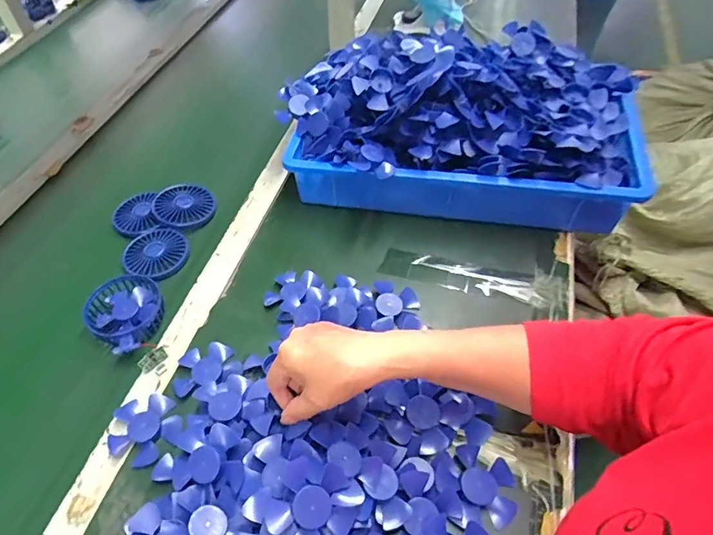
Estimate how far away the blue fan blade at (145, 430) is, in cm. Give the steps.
Opposite edges: (161, 394), (133, 468)
Actual span ≈ 8.0 cm
Apparent span = √((161 − 133)² + (468 − 394)²) = 79 px
Focal length ≈ 470 px
Depth = focal length × actual span / apparent span = 470 × 8.0 / 79 = 47.6 cm
